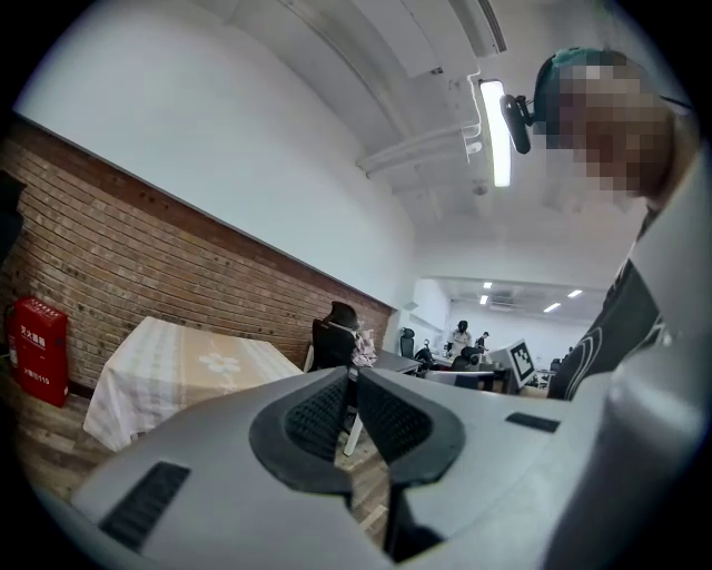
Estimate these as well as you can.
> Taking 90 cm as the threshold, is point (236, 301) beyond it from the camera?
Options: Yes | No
Yes
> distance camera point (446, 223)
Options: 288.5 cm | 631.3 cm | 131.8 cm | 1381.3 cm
288.5 cm
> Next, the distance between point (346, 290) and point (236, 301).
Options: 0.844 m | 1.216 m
1.216 m
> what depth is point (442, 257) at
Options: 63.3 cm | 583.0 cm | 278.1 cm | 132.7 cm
278.1 cm
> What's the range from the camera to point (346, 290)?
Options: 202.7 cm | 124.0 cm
202.7 cm
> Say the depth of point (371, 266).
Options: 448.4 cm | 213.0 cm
213.0 cm
